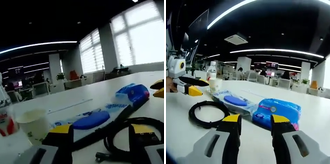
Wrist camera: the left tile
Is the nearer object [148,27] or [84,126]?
[84,126]

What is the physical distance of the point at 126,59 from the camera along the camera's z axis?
2.439 m

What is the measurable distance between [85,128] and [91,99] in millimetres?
310

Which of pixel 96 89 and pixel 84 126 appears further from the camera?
pixel 96 89

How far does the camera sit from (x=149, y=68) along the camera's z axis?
1.823 metres

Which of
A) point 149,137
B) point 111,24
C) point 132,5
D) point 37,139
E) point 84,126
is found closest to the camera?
point 149,137

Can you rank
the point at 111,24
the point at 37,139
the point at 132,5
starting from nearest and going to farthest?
1. the point at 37,139
2. the point at 132,5
3. the point at 111,24

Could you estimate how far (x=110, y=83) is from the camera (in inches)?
38.04

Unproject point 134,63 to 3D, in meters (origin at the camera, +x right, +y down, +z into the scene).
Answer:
(1.433, -0.523, 2.235)

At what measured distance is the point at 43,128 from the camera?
0.498 ft

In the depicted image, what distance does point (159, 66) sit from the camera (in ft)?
5.166

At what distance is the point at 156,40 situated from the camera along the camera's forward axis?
4.953 feet

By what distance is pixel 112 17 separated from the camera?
257.5cm

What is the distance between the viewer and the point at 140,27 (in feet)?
5.976

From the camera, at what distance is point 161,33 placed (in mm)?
1341

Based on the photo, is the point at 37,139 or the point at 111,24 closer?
the point at 37,139

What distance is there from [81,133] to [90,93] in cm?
51.0

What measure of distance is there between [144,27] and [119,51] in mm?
1102

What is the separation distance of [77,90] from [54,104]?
38.7 centimetres

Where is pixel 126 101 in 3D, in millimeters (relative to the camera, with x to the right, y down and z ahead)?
(143, 67, 278)

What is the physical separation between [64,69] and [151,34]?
4.615 meters

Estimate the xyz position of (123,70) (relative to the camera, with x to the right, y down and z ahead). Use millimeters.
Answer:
(1114, -304, 2343)
